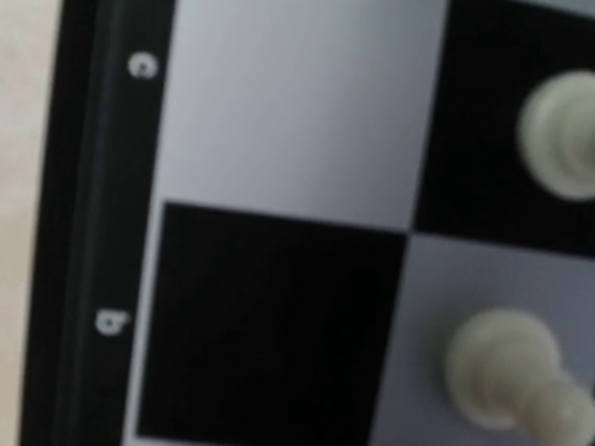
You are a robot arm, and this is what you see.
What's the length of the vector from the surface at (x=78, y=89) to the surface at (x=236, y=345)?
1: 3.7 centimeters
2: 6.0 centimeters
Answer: 1
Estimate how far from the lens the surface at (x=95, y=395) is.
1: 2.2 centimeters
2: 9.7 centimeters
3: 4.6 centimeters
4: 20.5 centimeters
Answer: 2
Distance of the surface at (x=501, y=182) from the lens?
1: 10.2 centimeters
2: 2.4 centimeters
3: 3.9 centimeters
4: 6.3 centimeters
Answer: 1
